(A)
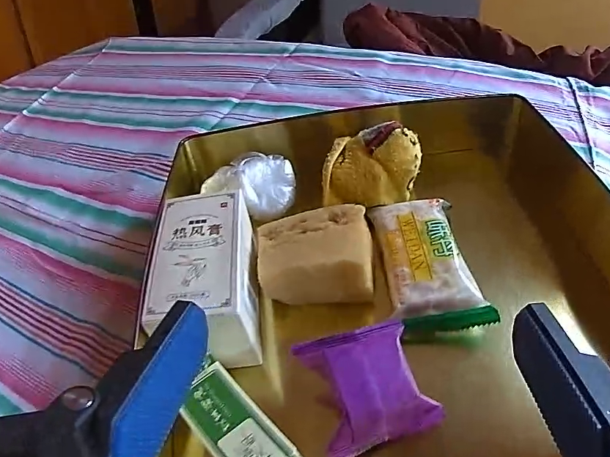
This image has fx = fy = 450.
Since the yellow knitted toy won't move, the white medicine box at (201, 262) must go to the right in the image to meet it.
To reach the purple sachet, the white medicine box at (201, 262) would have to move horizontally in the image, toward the right.
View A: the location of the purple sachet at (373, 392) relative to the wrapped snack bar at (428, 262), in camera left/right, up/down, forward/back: 33 millimetres to the left, 48 millimetres down and 71 millimetres back
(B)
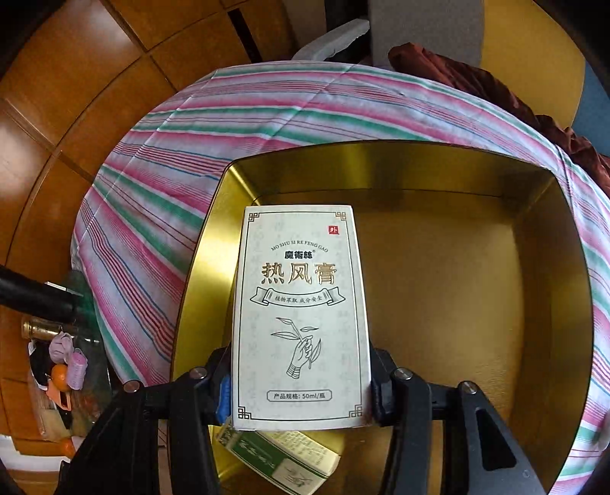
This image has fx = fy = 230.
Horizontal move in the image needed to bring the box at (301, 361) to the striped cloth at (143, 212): left.
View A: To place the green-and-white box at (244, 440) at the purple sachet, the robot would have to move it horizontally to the right in the image.
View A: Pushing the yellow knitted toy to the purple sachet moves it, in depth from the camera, closer
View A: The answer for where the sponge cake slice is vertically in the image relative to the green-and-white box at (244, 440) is up.
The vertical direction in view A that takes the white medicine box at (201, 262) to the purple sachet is down.
